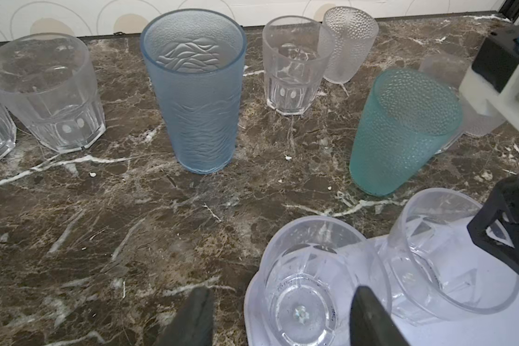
To push the teal tumbler seen at (411, 115) toward the tall blue tumbler seen at (191, 42), which side of the teal tumbler seen at (411, 115) does my hand go on, right or left, from the camera's view?
Right.
In a 180-degree rotated copy of this photo, is the gripper to the right of the tall blue tumbler seen at (191, 42)?
No.
Dragging the teal tumbler seen at (411, 115) to the left in the image: toward the centre or away from the centre?
Toward the centre.
